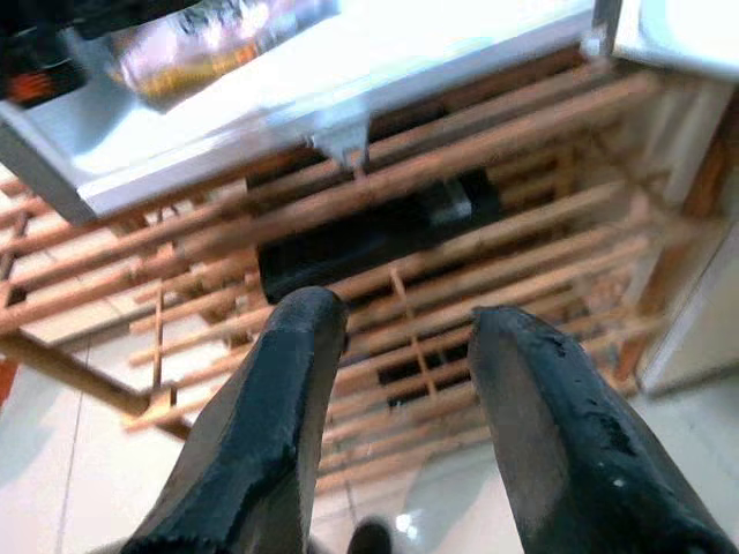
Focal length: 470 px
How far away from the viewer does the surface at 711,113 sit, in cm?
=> I'd estimate 36.1 centimeters.
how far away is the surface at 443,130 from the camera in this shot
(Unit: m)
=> The depth is 0.310 meters.
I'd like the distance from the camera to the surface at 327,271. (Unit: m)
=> Its depth is about 0.459 meters.
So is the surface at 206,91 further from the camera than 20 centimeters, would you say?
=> yes
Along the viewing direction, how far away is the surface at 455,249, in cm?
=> I'd say 43.5 centimeters.
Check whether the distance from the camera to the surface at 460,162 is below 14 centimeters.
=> no
